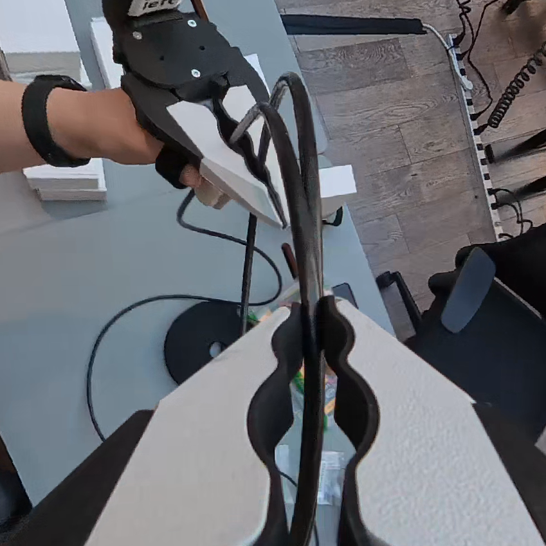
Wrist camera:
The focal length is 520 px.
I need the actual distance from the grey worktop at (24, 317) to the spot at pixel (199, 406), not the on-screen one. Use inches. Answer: 35.7 inches
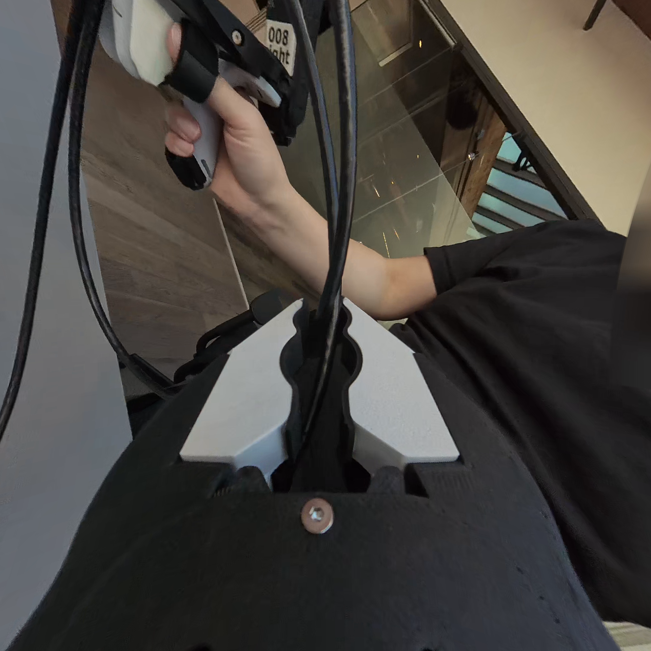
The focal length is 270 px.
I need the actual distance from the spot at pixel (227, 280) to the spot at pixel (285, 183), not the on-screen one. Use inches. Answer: 84.7 inches
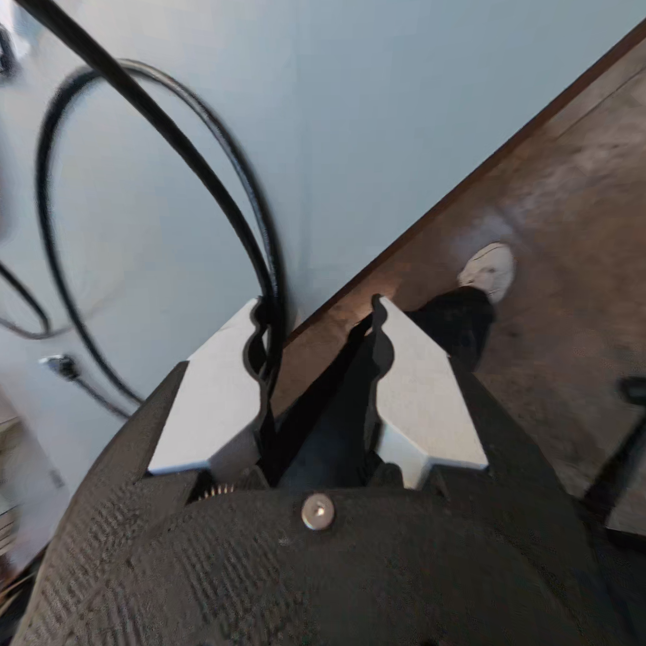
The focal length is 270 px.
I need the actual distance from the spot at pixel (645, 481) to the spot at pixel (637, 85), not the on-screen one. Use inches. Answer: 36.4 inches
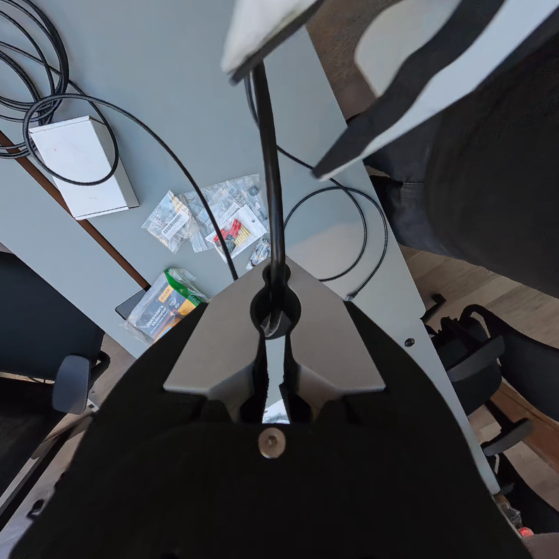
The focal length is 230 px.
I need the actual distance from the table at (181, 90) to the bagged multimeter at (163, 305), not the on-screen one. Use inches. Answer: 17.8 inches
